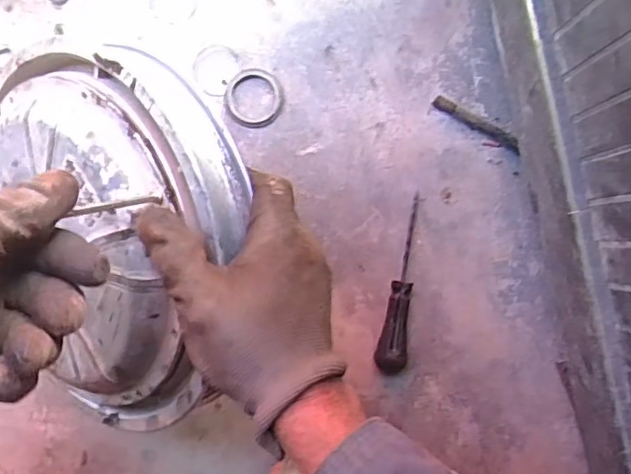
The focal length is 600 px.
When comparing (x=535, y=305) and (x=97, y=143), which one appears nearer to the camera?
(x=97, y=143)

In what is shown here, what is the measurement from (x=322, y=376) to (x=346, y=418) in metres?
0.025

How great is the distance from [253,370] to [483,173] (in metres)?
0.294

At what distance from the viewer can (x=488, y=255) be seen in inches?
20.45

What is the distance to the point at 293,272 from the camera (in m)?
0.325

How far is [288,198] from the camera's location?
0.344 m

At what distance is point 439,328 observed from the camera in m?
0.522

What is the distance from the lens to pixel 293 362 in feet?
1.030

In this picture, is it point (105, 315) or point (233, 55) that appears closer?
point (105, 315)

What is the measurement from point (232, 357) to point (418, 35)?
13.24 inches

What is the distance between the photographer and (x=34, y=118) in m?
0.365

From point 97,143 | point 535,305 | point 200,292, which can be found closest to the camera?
point 200,292

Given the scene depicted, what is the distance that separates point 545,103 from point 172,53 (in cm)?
30.9

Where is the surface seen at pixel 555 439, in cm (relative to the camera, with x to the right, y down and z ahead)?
(21.2, 17.9, 52.5)

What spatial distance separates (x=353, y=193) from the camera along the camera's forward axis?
518 mm

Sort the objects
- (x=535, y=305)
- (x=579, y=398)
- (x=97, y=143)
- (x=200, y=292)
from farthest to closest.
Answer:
(x=535, y=305) > (x=579, y=398) > (x=97, y=143) > (x=200, y=292)

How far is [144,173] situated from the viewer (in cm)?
33.5

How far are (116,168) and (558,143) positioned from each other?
0.288 metres

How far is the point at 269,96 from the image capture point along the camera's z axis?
51.5 centimetres

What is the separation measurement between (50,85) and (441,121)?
305mm

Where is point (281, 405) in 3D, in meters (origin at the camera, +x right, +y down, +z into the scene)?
(-0.017, 0.086, 0.308)

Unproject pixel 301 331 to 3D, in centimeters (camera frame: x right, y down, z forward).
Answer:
(-0.7, 5.0, 31.9)
